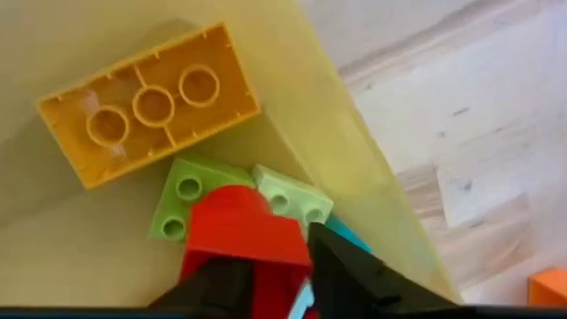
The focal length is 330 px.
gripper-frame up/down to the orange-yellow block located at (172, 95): Up by 4.4 cm
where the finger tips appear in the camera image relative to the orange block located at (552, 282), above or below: Above
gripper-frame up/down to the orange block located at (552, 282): Down by 6.4 cm
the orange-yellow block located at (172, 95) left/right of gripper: Left
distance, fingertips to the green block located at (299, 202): 2.7 cm
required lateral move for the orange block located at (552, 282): Right
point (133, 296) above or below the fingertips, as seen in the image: Below
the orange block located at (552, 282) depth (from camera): 18.7 cm
